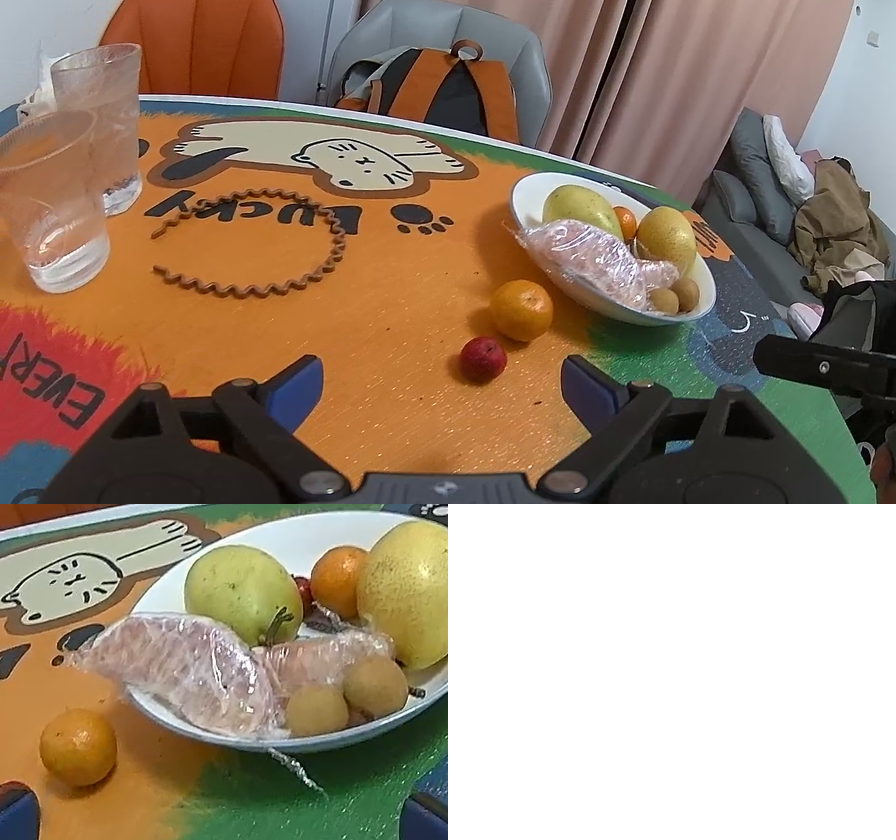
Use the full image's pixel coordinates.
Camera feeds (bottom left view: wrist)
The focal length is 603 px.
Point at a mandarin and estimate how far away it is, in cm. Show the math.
Position in the image: (77, 746)
Endpoints: (66, 710), (91, 787)
Span in the image = sqrt((91 - 66)^2 + (787 - 710)^2) = 81 px
Real span ≈ 4.0 cm
Distance from the camera = focal length * real span / span in the image = 603 * 4.0 / 81 = 29.8 cm
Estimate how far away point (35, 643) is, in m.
0.437
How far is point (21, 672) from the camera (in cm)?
41.2
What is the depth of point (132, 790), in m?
0.292
